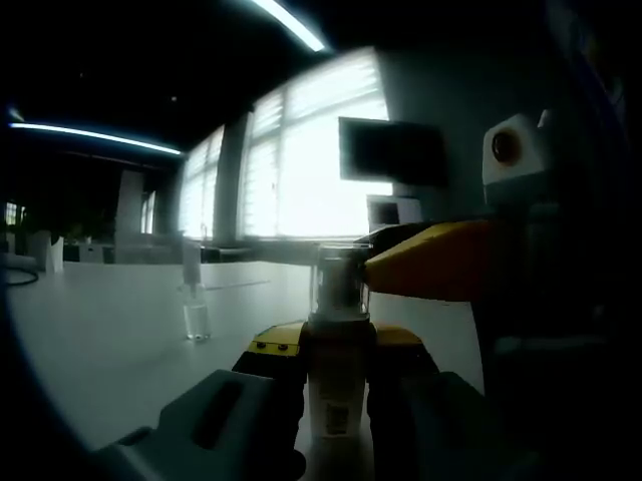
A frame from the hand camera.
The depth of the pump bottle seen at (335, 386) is 3.2in.
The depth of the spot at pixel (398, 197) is 44.3in.
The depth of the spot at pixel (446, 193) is 44.8in.
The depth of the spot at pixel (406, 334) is 3.4in.
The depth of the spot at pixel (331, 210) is 64.5in.
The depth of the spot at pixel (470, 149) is 41.0in.
